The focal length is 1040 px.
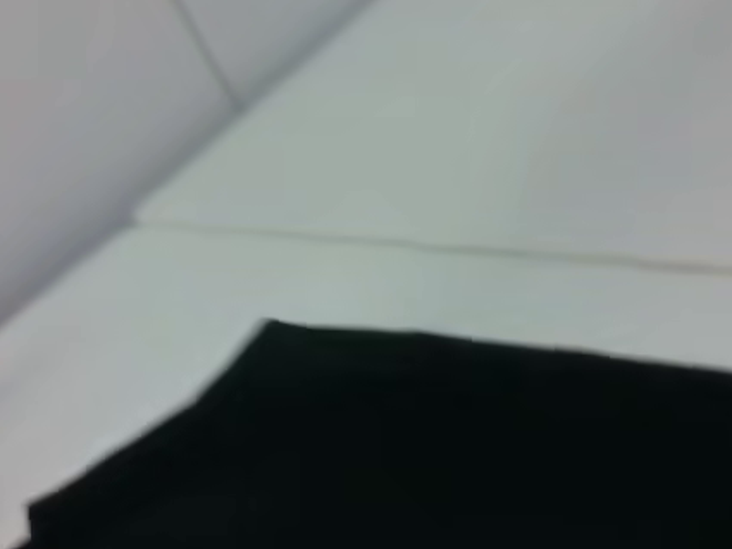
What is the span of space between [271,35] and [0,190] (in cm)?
31.1

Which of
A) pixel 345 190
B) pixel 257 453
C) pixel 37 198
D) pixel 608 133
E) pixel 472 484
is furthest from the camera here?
pixel 37 198

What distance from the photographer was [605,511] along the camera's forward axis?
15.74 inches

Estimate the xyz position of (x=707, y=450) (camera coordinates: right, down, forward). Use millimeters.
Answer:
(129, 67, 404)

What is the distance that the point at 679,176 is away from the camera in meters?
0.565

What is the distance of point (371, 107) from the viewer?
848 millimetres

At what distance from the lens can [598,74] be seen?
70.6cm

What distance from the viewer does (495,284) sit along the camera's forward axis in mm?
561

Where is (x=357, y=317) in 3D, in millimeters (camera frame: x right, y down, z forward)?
(-5, 25, 597)

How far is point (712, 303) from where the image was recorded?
472 mm

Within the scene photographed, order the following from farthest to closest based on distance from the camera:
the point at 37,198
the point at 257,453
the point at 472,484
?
the point at 37,198
the point at 257,453
the point at 472,484

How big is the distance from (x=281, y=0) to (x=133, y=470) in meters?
0.603

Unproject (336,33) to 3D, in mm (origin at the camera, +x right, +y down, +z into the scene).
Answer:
(-30, -244, 1057)

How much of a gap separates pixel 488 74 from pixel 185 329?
11.83 inches

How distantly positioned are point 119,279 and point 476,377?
0.391 m

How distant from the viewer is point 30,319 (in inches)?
32.42

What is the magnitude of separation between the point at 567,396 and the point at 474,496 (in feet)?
0.209

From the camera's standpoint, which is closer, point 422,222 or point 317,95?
point 422,222

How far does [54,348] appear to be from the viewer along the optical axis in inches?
29.75

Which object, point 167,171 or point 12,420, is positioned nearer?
point 12,420

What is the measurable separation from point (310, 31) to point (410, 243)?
1.590 feet

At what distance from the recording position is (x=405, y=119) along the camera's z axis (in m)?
0.796

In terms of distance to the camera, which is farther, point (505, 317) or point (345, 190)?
point (345, 190)
